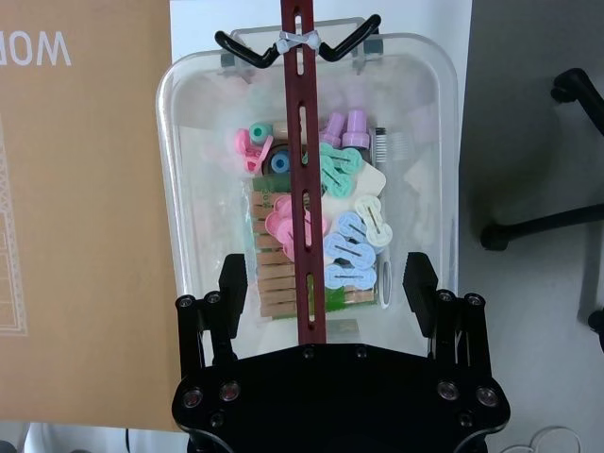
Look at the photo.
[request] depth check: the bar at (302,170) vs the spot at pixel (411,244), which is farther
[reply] The spot at pixel (411,244)
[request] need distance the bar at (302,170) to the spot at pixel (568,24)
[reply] 38.7 inches
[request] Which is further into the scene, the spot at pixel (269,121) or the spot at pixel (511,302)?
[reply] The spot at pixel (511,302)
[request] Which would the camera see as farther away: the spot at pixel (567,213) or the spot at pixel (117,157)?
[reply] The spot at pixel (567,213)
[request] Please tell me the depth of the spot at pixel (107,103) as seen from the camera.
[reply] 17.1 inches
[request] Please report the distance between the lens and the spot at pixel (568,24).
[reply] 33.4 inches
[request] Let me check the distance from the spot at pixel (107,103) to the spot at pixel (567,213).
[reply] 37.2 inches
